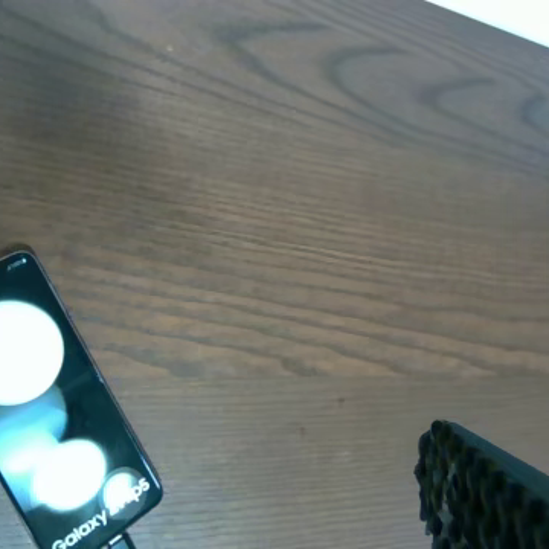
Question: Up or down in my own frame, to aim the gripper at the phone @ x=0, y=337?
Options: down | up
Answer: down

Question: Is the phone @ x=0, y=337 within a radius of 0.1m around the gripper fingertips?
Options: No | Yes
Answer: No

